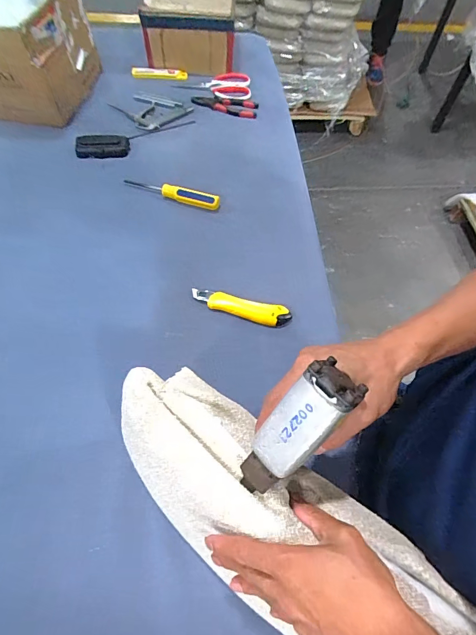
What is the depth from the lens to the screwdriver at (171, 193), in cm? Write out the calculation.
Opposite edges: (124, 181), (219, 205)
Real size across the line of sight ≈ 19.4 cm
Size in the image = sqrt((219 - 124)^2 + (205 - 181)^2) = 98 px
Focal length ≈ 370 px
Depth = focal length * real size / size in the image = 370 * 19.4 / 98 = 73.2 cm
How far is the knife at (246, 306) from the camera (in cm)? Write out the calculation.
Opposite edges: (193, 297), (291, 319)
Real size across the line of sight ≈ 16.7 cm
Size in the image = sqrt((291 - 193)^2 + (319 - 297)^2) = 100 px
Depth = focal length * real size / size in the image = 370 * 16.7 / 100 = 61.8 cm
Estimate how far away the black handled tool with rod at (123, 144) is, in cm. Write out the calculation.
Opposite edges: (75, 139), (194, 123)
Real size across the line of sight ≈ 26.0 cm
Size in the image = sqrt((194 - 75)^2 + (139 - 123)^2) = 120 px
Depth = focal length * real size / size in the image = 370 * 26.0 / 120 = 80.2 cm
